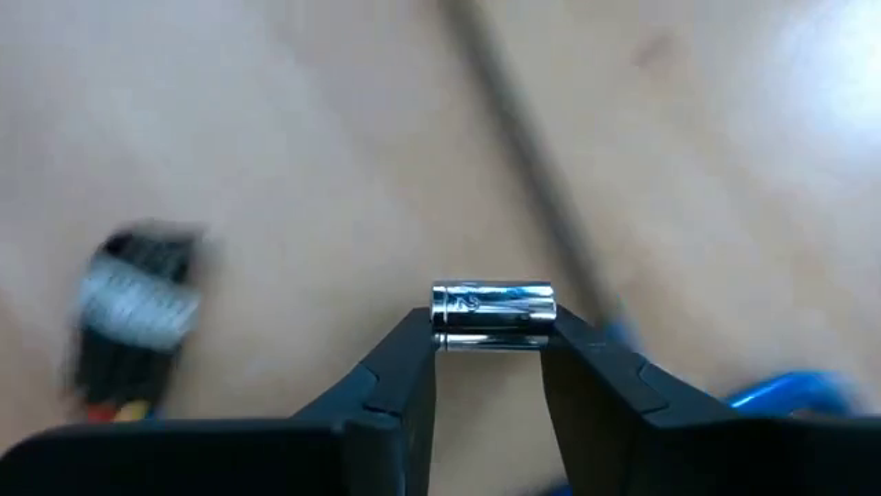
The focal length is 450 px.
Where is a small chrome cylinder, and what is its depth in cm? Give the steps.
Location: (493, 316)
Edge pixels: (431, 316), (555, 316)
Span in the image = 555 - 431 = 124 px
Actual span ≈ 2.7 cm
Distance from the camera = focal length × actual span / span in the image = 450 × 2.7 / 124 = 9.8 cm
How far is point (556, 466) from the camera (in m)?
0.113
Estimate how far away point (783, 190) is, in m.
0.125
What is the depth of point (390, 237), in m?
0.115
